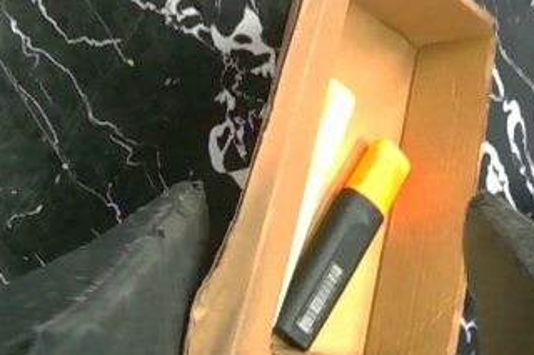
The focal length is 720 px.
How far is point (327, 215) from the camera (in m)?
0.34
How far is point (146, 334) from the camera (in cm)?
10.2
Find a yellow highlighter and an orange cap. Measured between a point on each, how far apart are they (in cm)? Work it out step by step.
Yellow highlighter: pixel (359, 209), depth ~ 33.7 cm
Orange cap: pixel (384, 167), depth ~ 35.0 cm
Difference in the image plane ~ 2.2 cm
Depth difference = 35.0 - 33.7 = 1.3 cm
Distance = sqrt(difference in the image plane**2 + depth difference**2) = sqrt(2.2**2 + 1.3**2) = 2.6 cm
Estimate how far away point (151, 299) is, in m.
0.10
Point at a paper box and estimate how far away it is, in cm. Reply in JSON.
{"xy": [389, 30], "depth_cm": 38.6}
